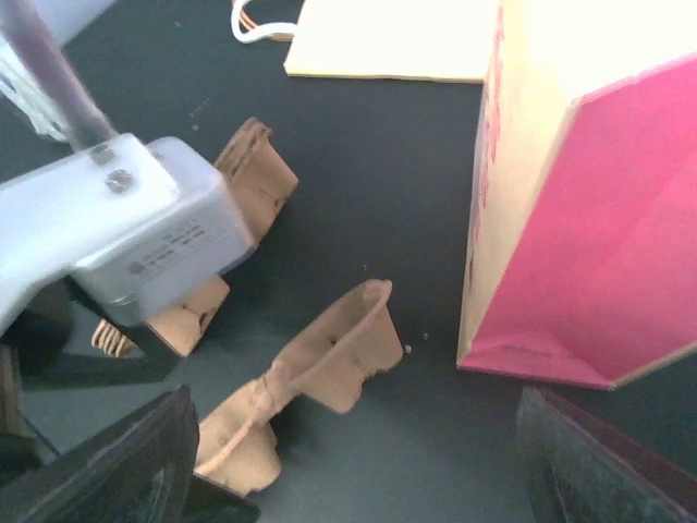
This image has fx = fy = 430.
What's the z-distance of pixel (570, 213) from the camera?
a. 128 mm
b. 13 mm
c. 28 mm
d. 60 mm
a.
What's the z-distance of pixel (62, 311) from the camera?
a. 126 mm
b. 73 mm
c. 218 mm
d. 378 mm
a.
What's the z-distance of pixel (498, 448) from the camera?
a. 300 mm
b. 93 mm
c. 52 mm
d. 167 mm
a.
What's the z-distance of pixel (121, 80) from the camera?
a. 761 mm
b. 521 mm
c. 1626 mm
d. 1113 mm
b.
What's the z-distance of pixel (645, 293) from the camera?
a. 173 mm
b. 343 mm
a.
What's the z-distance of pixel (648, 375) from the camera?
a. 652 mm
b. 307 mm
b.
